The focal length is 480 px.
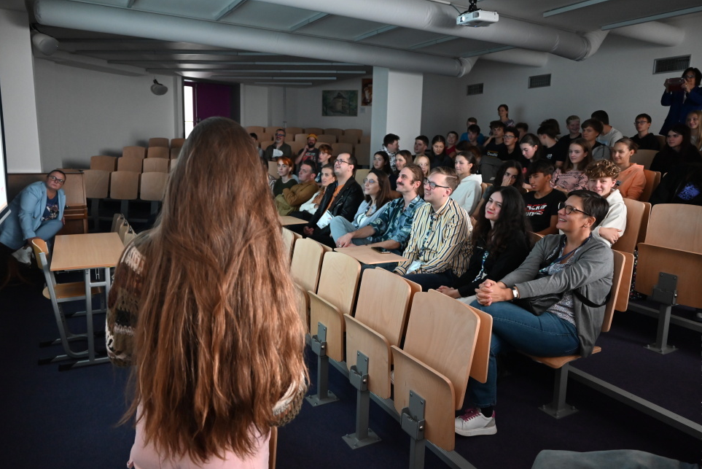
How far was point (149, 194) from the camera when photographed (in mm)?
7019

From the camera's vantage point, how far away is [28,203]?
14.4ft

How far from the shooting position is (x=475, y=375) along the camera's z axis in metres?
2.01

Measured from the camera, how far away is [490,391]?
88.9 inches

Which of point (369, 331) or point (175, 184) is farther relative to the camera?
point (369, 331)

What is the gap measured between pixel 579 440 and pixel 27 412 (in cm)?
289

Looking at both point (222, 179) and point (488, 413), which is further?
point (488, 413)

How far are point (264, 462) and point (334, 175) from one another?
4096 millimetres

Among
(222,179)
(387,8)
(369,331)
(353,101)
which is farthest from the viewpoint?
(353,101)

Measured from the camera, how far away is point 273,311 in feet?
3.25

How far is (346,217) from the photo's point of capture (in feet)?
15.3

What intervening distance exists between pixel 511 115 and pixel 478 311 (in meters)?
8.37

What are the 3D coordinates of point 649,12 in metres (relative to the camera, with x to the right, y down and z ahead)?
(3.45, -2.57, 5.52)

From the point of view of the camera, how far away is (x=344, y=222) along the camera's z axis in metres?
4.44

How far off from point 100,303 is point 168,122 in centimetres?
927

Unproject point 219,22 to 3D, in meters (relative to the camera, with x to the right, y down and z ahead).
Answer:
(-1.73, -2.80, 6.24)

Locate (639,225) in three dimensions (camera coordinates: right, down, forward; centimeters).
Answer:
(218, -7, 361)

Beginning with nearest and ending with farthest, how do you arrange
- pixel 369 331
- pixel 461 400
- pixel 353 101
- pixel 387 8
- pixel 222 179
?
pixel 222 179 → pixel 461 400 → pixel 369 331 → pixel 387 8 → pixel 353 101

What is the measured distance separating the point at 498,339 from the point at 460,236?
36.1 inches

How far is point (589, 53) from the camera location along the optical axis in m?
6.59

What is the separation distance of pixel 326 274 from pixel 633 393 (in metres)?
1.85

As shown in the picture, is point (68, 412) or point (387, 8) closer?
point (68, 412)

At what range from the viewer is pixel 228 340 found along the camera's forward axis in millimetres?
950
